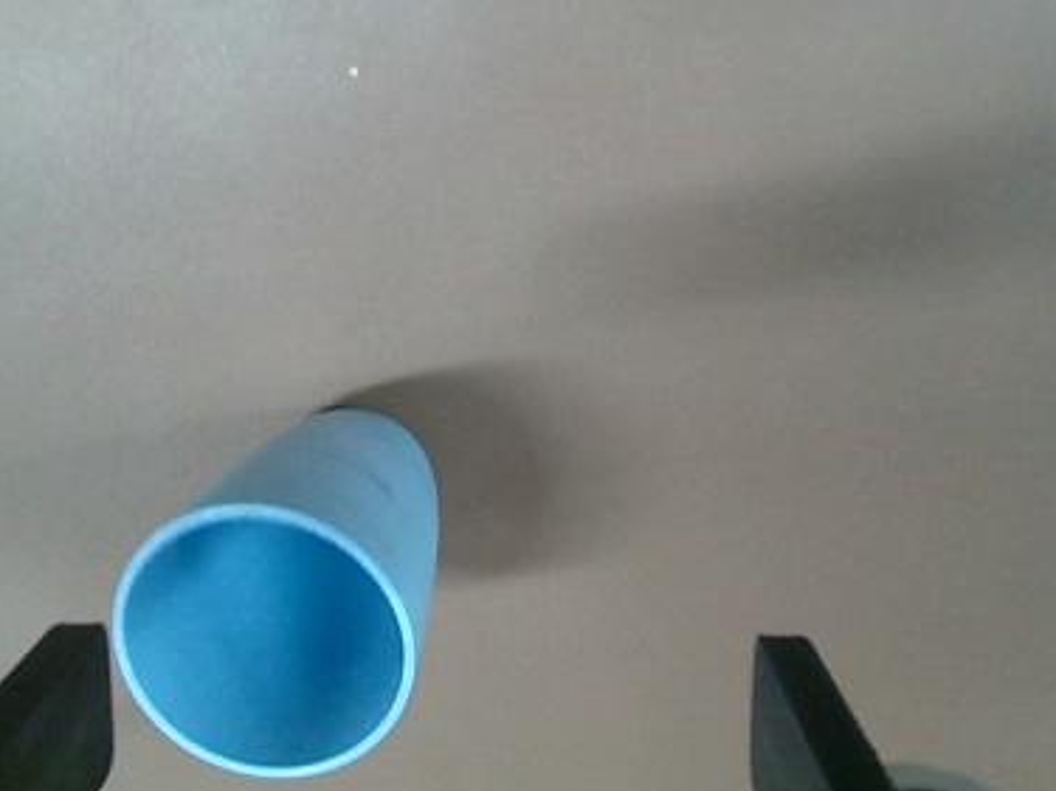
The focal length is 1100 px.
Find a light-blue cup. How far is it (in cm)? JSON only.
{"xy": [274, 606], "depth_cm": 35.1}
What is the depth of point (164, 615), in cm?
30.5
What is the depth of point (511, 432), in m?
0.370
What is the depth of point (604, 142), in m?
0.340
